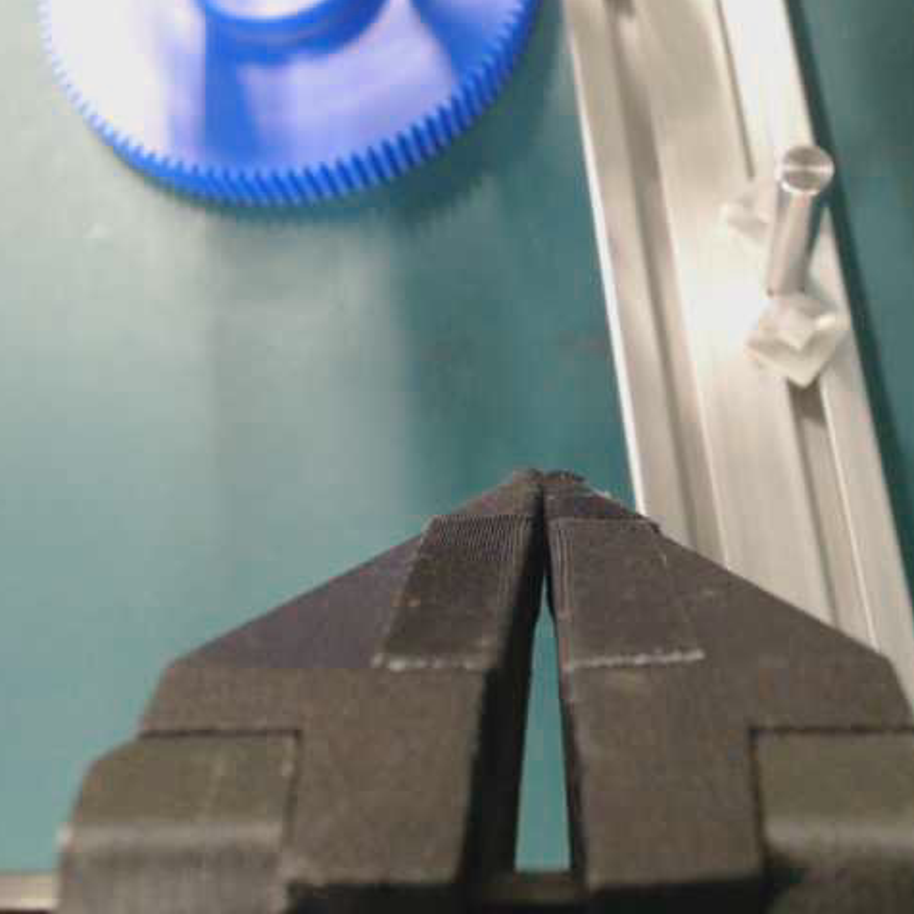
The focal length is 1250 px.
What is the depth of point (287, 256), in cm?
35.6
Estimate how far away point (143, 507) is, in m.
0.337
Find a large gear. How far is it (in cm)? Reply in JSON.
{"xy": [239, 96], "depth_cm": 35.8}
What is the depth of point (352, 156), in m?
0.350
